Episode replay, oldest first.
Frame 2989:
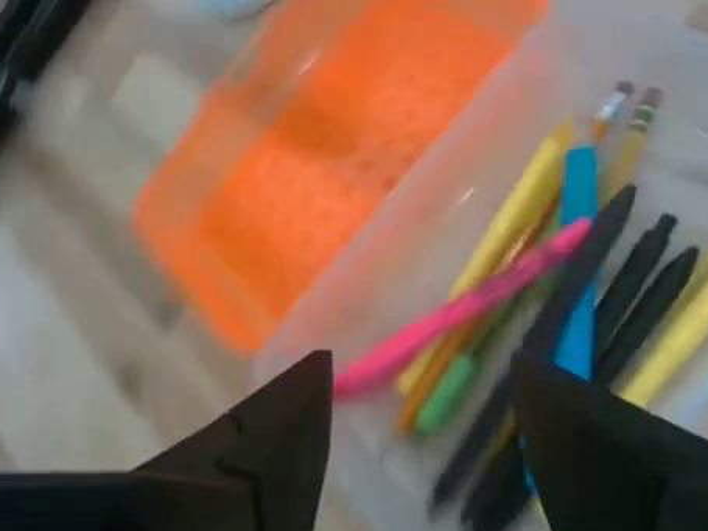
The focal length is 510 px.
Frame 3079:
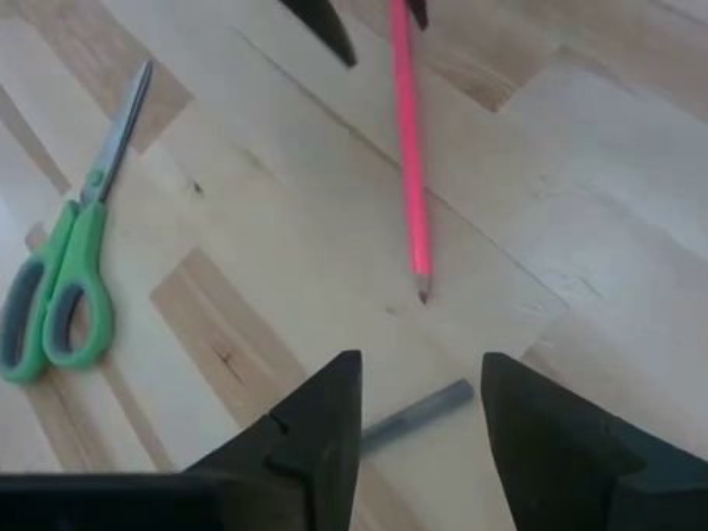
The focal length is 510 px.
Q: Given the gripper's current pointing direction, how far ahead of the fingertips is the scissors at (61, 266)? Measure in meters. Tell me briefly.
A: Around 0.165m forward.
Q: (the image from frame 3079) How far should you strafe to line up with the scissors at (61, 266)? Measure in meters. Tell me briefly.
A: Probably 0.183m left.
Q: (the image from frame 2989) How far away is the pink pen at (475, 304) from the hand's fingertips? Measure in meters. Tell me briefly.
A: 0.103m, roughly.
